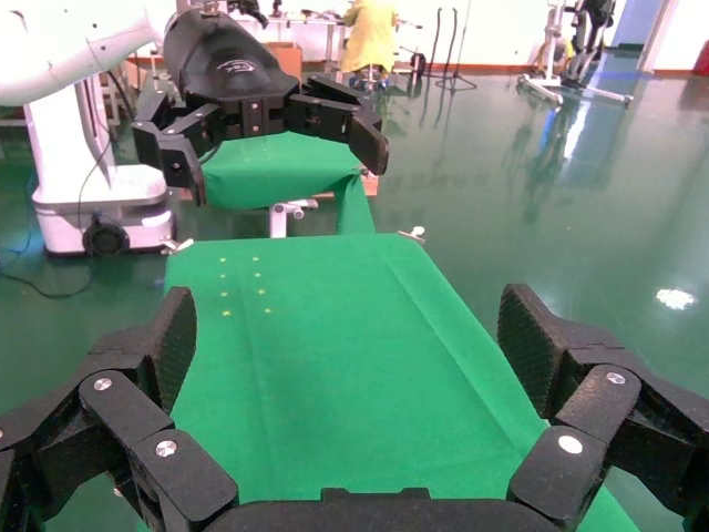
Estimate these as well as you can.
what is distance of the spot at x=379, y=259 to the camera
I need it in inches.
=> 41.9 inches
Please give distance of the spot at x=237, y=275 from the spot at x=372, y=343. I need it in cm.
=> 31.8 centimeters
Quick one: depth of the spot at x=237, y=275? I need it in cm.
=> 96.2 centimeters
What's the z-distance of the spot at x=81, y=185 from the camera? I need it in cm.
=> 186.2 centimeters
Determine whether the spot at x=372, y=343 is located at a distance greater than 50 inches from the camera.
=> No
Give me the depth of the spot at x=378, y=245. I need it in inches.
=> 44.1 inches
